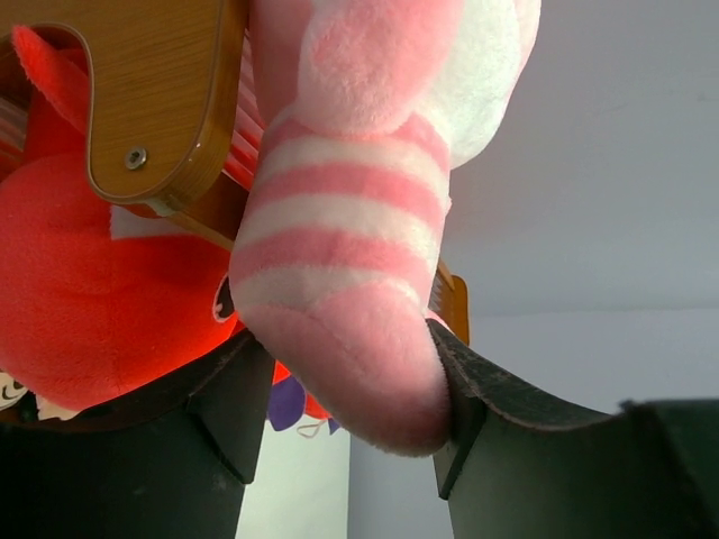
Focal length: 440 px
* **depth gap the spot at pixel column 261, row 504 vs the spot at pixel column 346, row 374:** 21 inches.
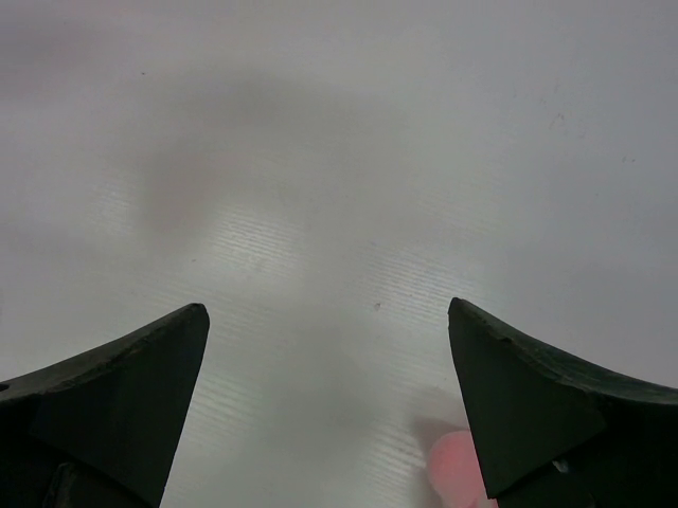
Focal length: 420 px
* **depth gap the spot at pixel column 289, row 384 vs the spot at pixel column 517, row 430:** 8 inches.
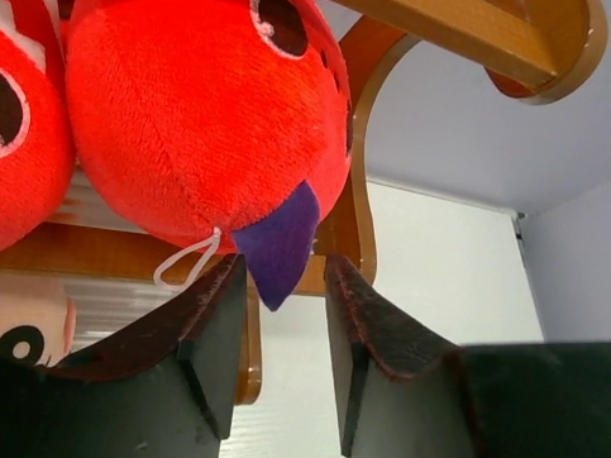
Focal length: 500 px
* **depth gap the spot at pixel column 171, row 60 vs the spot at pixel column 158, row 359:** 2 inches.
